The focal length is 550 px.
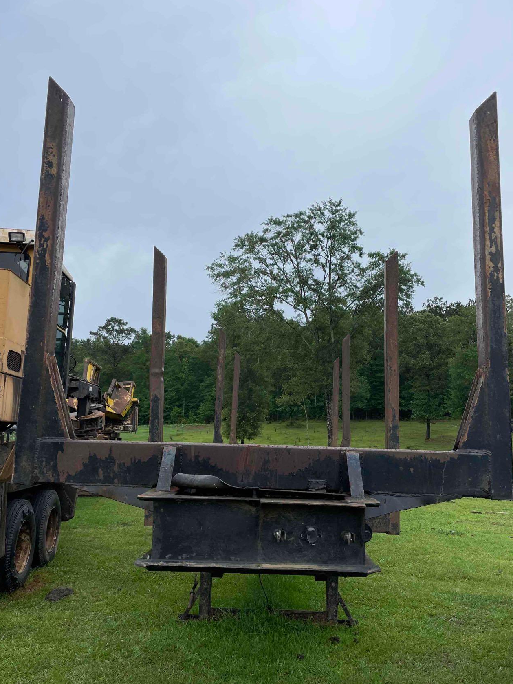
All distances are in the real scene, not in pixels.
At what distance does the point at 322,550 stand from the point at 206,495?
554 mm

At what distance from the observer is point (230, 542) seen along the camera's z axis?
2.28 metres

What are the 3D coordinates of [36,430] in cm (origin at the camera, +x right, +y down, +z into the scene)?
(-106, 43, 265)

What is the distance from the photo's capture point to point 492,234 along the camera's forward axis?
2661 mm

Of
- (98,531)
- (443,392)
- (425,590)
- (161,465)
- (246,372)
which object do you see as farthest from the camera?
(443,392)

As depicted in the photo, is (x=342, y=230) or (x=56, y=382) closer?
(x=56, y=382)

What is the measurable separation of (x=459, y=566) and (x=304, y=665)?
143 inches

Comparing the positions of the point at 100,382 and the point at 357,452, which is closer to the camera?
the point at 357,452

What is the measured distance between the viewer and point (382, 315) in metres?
27.6

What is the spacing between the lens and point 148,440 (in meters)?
3.18

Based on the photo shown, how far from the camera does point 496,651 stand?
3.70m

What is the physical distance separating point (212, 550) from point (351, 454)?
32.1 inches

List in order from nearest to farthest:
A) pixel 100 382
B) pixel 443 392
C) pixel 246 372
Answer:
pixel 246 372, pixel 443 392, pixel 100 382

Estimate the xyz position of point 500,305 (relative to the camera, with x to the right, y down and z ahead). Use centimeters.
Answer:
(120, -18, 265)

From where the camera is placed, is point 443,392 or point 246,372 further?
point 443,392

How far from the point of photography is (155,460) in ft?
8.89

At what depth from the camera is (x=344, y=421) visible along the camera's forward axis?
5.66 m

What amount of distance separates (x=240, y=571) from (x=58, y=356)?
219 inches

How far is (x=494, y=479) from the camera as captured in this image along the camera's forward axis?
8.43 ft

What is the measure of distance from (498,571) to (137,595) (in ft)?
13.0

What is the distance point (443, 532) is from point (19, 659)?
278 inches

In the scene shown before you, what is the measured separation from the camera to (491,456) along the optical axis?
2.59 metres

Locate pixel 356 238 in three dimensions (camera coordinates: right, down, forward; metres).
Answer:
(5.21, -5.38, 28.55)
